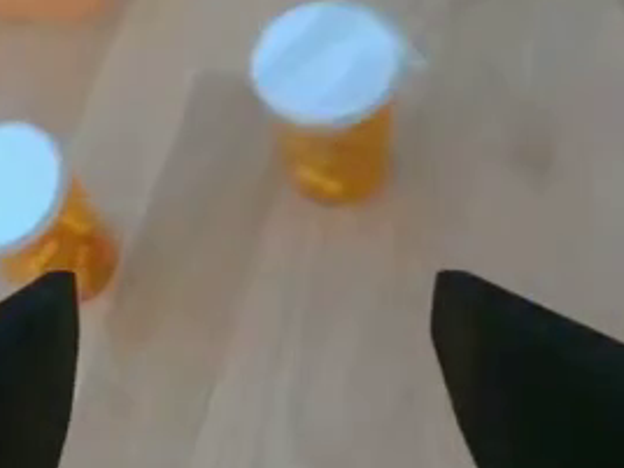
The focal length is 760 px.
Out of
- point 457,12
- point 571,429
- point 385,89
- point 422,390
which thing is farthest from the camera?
point 457,12

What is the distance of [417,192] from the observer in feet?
0.928

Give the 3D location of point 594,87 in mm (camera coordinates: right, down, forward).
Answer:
(102, -55, 293)

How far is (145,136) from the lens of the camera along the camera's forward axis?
304 millimetres

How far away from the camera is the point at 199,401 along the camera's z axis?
0.259 metres

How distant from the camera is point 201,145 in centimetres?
29.9

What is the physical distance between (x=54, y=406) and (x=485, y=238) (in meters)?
0.204

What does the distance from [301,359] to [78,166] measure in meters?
0.122

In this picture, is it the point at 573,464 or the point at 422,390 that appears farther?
the point at 422,390

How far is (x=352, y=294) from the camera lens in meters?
0.270

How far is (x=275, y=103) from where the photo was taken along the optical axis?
0.227 m

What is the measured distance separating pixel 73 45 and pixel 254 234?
0.130 m

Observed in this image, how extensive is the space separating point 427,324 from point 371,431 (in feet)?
0.131

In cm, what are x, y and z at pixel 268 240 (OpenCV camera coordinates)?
(-1.7, 0.2, 28.0)

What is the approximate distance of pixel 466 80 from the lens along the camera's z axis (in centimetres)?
29.9

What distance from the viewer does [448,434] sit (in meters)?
0.249

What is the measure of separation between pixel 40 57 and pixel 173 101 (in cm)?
7.3

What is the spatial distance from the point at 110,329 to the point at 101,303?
11mm

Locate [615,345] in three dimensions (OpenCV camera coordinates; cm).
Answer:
(3.2, 1.2, 8.8)

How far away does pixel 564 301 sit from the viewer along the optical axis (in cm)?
26.3

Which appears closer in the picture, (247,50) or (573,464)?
(573,464)

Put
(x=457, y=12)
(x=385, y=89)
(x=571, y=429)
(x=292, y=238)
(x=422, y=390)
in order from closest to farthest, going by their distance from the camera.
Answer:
(x=571, y=429), (x=385, y=89), (x=422, y=390), (x=292, y=238), (x=457, y=12)

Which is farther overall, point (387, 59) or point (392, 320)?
point (392, 320)
